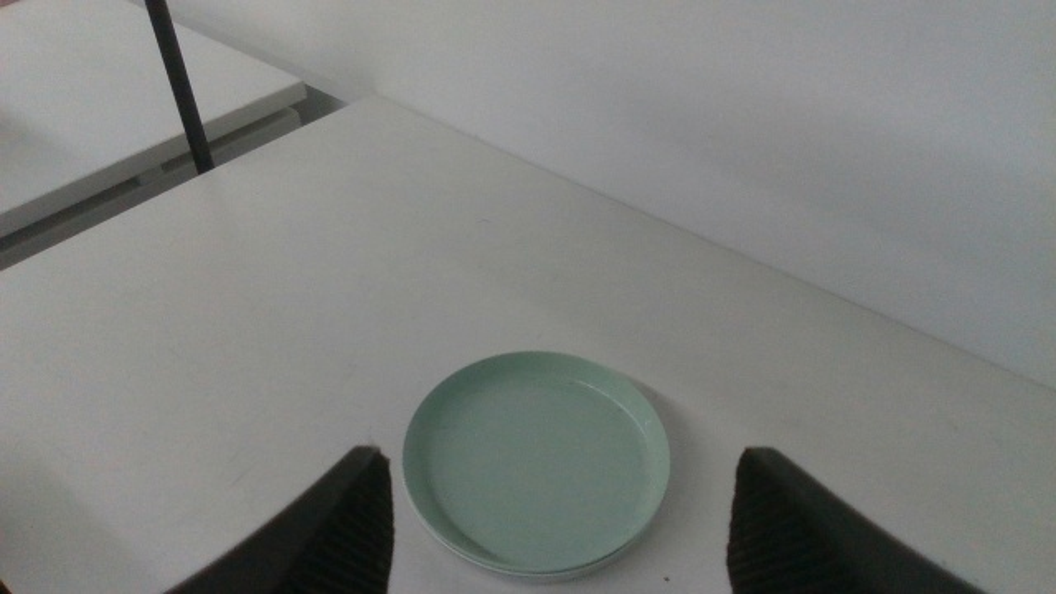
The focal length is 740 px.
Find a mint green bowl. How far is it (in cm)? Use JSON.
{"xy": [537, 456], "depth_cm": 54.2}
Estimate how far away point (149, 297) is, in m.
0.670
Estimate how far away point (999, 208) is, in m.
0.553
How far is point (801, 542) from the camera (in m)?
0.093
